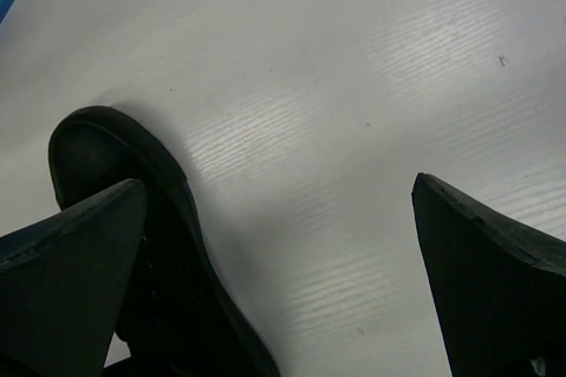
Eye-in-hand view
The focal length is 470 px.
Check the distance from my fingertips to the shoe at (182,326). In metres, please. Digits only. 0.199
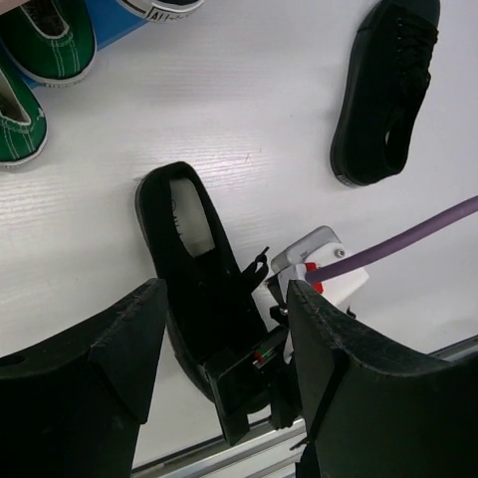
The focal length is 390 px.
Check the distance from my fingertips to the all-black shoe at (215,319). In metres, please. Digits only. 0.198
